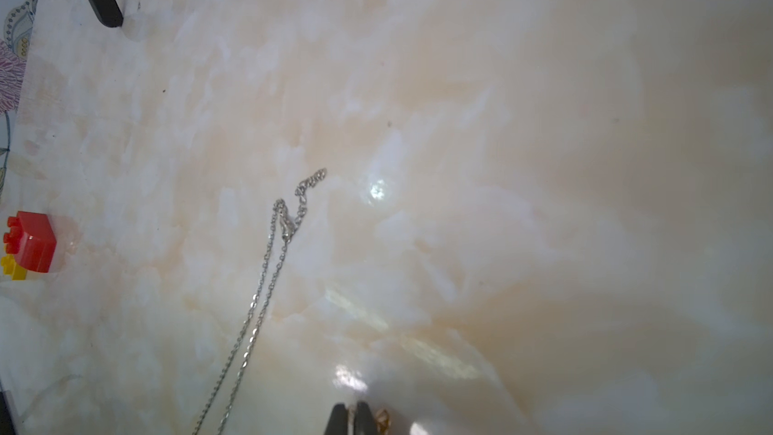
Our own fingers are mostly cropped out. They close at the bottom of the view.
The red brick at [33, 245], left of the hand or right of it?
[A] left [B] right

A

How much does the wrist need to advance for the fingertips to be even with the red brick at [33, 245]?
[A] 174 millimeters [B] 361 millimeters

A

